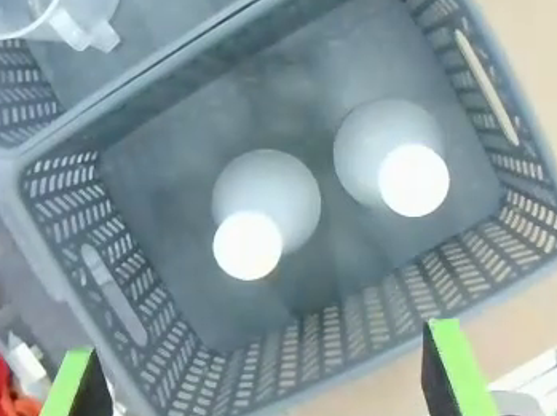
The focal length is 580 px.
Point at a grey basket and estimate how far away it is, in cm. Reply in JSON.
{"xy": [106, 203], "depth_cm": 46.9}
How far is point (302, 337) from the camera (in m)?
0.427
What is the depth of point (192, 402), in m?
0.410
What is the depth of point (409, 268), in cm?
42.7
